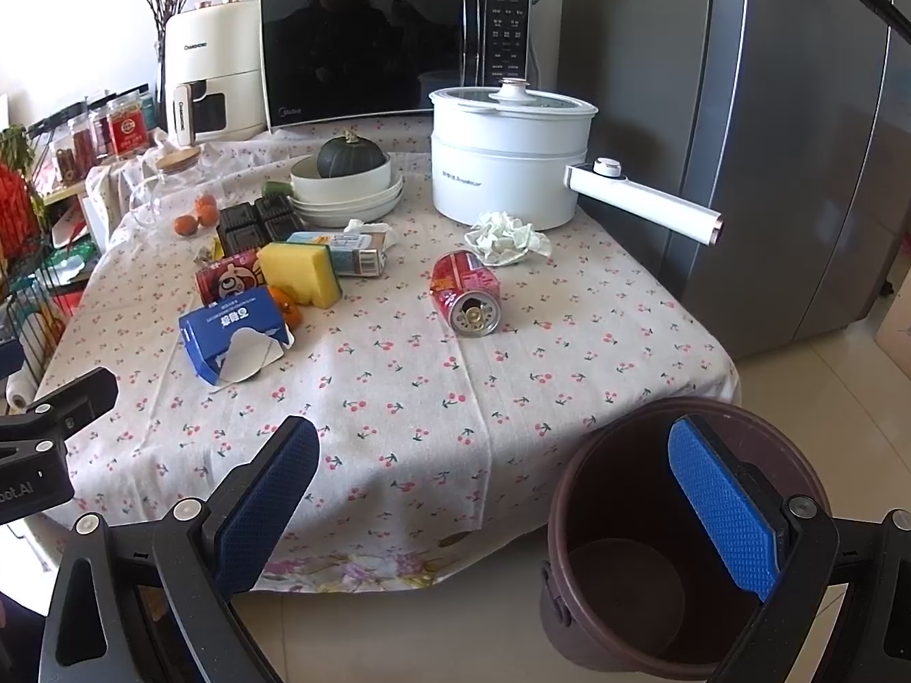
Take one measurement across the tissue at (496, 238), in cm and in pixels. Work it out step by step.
Actual size ≈ 8.2 cm
Edge pixels: (466, 245), (534, 230)
Size in pixels = √((534 - 466)² + (245 - 230)²) = 70 px
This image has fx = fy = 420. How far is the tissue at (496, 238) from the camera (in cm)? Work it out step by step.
Depth = focal length · actual size / size in pixels = 420 · 8.2 / 70 = 49.2 cm
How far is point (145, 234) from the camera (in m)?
0.536
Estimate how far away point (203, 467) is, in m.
0.246
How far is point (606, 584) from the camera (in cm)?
40.9
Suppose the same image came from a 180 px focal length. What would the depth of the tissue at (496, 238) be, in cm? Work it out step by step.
Depth = focal length · actual size / size in pixels = 180 · 8.2 / 70 = 21.1 cm
